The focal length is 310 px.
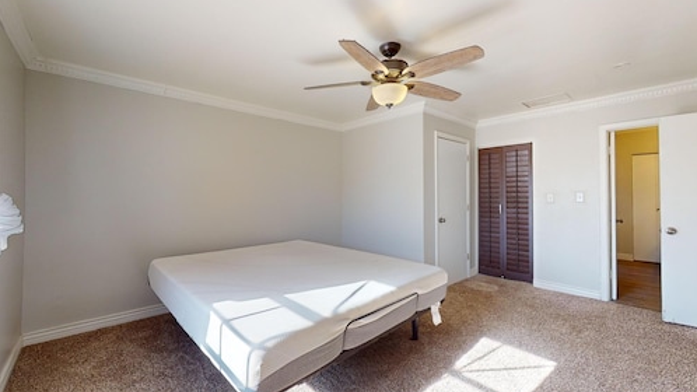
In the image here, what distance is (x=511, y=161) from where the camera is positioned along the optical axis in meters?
4.34

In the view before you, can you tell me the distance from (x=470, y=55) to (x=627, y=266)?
5.29 metres

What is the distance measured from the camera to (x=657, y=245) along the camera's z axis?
5.29 m

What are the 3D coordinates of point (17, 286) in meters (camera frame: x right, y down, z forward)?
(-2.48, 0.67, 2.20)

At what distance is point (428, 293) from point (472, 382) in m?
0.60

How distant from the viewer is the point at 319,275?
2406mm

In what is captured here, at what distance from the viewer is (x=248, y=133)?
366cm

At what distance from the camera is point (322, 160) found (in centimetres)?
448

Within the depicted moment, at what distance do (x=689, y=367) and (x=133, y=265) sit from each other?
4432 mm

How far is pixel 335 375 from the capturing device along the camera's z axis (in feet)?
6.77

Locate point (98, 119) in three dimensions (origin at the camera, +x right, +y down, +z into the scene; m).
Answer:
(-2.25, -0.68, 2.65)

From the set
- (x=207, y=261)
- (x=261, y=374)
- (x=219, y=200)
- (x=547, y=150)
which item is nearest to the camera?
(x=261, y=374)

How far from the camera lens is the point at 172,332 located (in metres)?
2.64

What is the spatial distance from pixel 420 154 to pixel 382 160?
58 centimetres

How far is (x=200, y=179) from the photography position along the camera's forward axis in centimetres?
327

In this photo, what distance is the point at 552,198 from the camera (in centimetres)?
404

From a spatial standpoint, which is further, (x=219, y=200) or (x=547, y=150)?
(x=547, y=150)

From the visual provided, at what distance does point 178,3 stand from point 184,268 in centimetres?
189

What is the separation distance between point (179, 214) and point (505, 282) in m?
4.12

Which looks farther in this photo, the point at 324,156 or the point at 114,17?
the point at 324,156

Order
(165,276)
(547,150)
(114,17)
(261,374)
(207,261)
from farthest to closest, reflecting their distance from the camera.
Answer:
(547,150) → (207,261) → (165,276) → (114,17) → (261,374)

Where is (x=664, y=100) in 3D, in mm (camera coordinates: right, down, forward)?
(3167, -972, 3294)
